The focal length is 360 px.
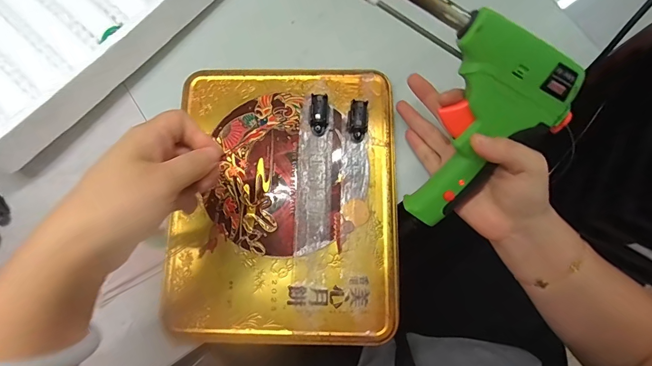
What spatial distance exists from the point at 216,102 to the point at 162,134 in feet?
0.410

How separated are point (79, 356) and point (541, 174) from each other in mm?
301

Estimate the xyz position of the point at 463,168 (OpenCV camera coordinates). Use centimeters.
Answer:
(10.2, -1.1, 27.0)

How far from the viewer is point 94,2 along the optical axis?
1.098 feet

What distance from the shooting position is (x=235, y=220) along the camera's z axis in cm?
31.1

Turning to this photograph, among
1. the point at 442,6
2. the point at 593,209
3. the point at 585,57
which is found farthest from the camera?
the point at 593,209

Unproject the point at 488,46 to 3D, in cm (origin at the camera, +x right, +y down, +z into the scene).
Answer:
(10.3, -8.7, 23.1)

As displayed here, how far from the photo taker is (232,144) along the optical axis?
1.070ft

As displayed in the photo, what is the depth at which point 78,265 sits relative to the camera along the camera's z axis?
17.5 cm

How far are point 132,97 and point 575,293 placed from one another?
0.433 m

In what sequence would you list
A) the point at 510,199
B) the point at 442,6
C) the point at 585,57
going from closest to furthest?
the point at 442,6 → the point at 510,199 → the point at 585,57

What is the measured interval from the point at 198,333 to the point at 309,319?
0.297ft

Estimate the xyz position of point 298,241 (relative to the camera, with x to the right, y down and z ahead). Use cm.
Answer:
(-2.3, 4.9, 30.5)

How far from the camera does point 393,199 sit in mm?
314

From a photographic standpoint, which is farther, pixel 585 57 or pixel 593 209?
pixel 593 209

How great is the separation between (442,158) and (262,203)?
0.526 ft

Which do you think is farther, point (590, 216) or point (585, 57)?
point (590, 216)

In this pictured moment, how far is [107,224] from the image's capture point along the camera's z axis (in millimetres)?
184

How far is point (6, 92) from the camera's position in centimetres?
31.2

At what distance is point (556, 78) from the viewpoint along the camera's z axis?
0.234m

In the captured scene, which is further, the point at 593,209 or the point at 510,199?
the point at 593,209

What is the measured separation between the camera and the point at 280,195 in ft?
1.029

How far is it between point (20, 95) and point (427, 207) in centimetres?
35.6
